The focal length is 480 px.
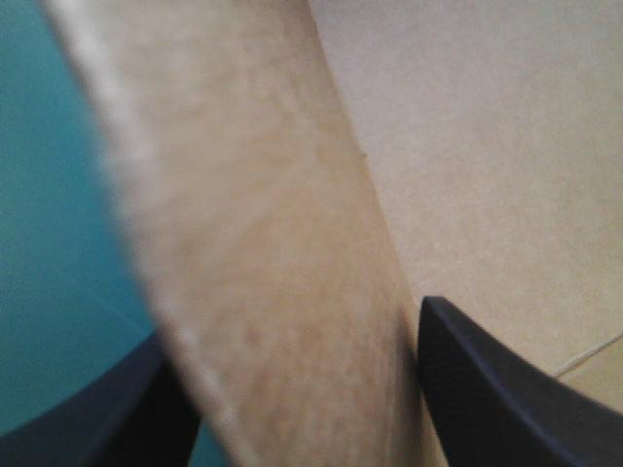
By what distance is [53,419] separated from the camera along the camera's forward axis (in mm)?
72

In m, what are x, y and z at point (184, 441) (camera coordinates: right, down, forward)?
(-0.026, 0.048, 0.101)

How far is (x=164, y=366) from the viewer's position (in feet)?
0.294

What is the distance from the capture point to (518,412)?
7.0cm

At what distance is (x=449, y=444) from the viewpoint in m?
0.101

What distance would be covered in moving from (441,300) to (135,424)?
0.071 meters

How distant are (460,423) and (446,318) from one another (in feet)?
0.066

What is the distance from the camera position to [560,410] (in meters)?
0.070

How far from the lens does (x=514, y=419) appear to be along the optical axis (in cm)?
6.9

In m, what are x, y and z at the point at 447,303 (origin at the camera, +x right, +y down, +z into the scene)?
(0.033, 0.022, 0.113)

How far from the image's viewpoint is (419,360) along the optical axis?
11.9 centimetres

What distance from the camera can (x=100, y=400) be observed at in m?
0.077

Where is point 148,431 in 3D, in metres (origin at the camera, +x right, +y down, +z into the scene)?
(-0.027, 0.037, 0.082)

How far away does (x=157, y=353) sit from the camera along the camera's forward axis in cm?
9.2
